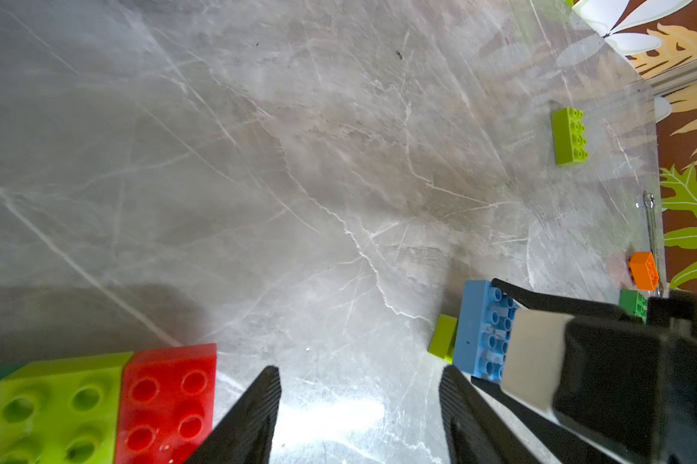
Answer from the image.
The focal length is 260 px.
After turning the image a quarter turn clockwise, would the red brick at column 167, row 403 sit below or above the lime neighbour? -> Below
If you traced a finger across the picture starting from its left side, would it hit the red brick at column 167, row 403 after the lime neighbour? -> Yes
